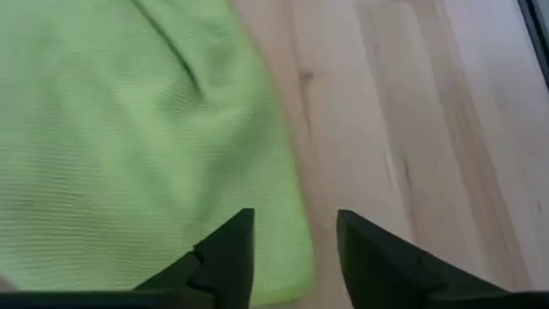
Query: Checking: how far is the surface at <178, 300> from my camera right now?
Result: 4 cm.
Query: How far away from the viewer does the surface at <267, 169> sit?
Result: 16 cm.
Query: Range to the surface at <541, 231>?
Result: 20 cm.
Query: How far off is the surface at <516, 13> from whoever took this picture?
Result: 24 cm.
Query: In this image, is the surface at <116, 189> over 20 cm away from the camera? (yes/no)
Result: No.
